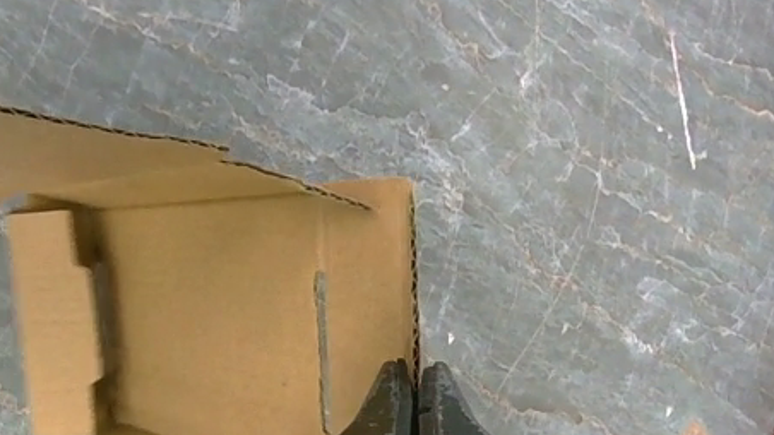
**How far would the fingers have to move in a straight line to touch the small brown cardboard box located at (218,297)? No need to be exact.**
Approximately 8 cm.

